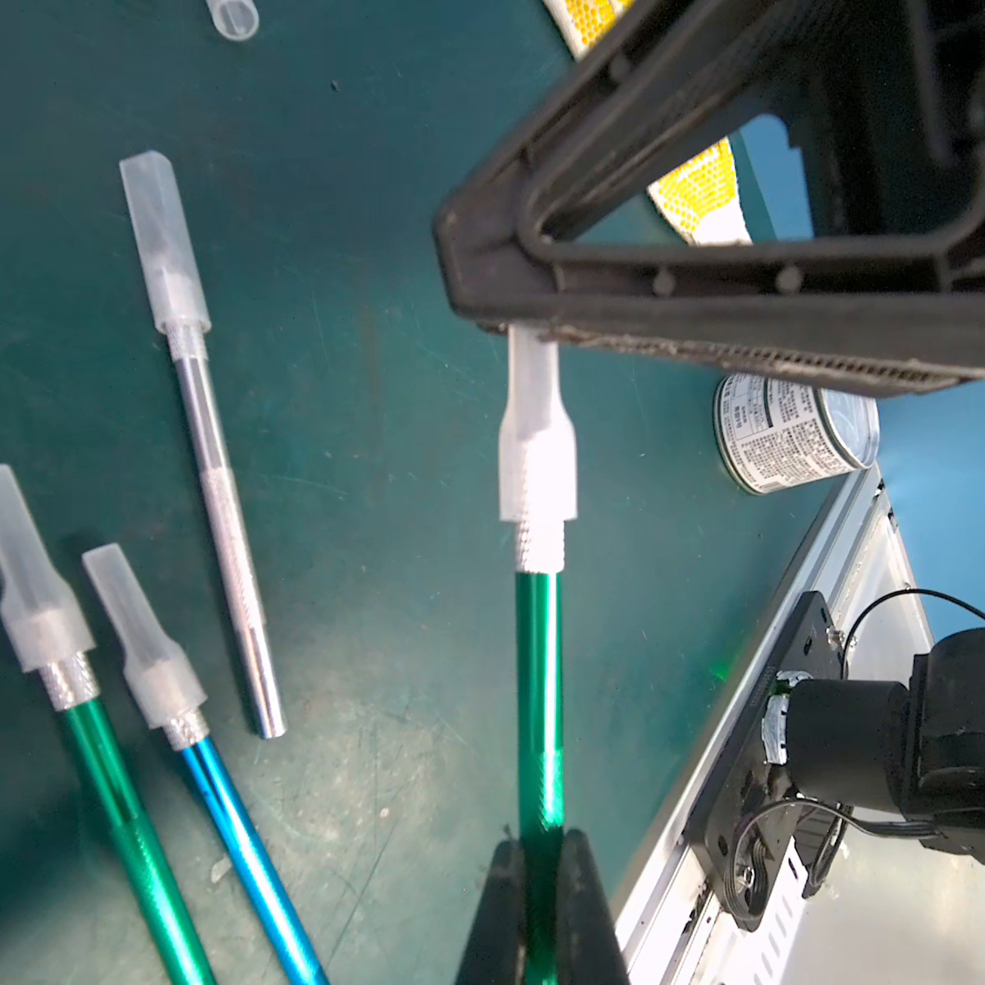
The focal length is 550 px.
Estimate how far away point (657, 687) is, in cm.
25.4
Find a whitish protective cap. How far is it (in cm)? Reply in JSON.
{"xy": [39, 610], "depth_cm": 11.6}
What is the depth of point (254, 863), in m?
0.136
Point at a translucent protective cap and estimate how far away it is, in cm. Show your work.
Location: (165, 251)
Edge pixels: (141, 153), (182, 322)
Span in pixels = √((182 - 141)² + (322 - 153)²) = 174 px
Real span ≈ 4.1 cm
Distance = focal length × real span / span in pixels = 550 × 4.1 / 174 = 13.0 cm
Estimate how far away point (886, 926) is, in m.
0.385
